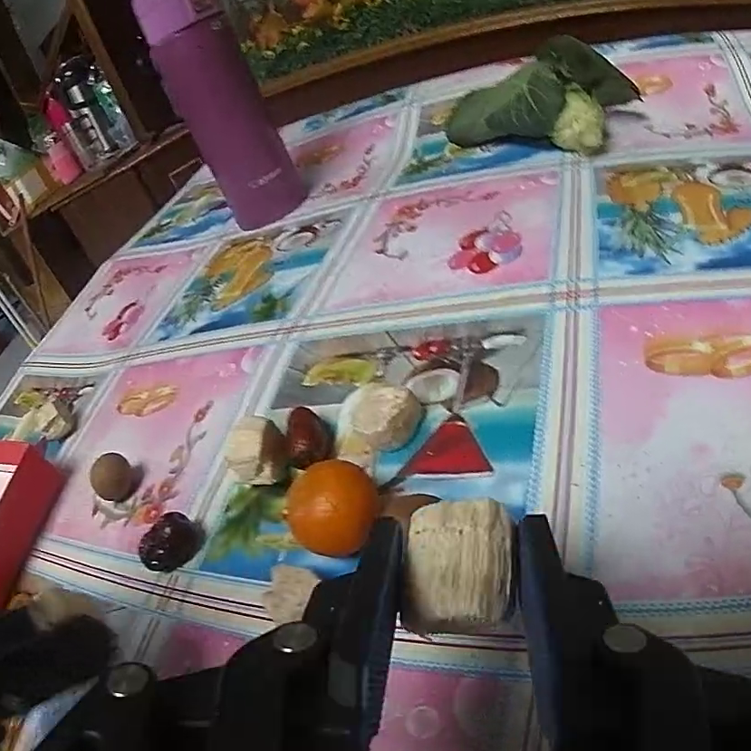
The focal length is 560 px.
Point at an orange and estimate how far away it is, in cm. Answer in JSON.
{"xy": [332, 502], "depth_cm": 16.6}
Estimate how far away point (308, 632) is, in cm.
7.9
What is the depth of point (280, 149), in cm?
39.2
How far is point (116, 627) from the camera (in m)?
0.18
